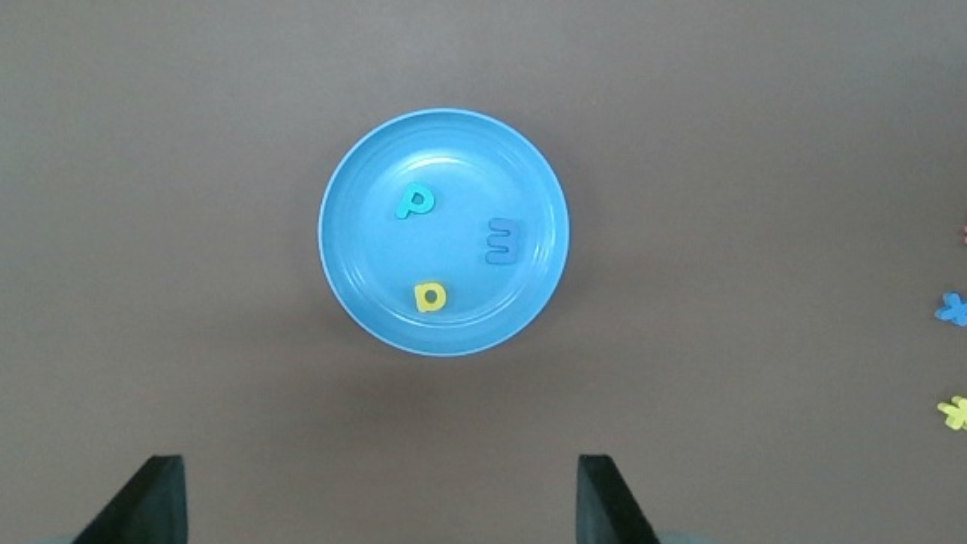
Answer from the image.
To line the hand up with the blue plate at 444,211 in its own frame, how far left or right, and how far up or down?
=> 1.0 in right, 1.3 in up
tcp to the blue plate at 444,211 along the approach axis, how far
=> About 15.1 in
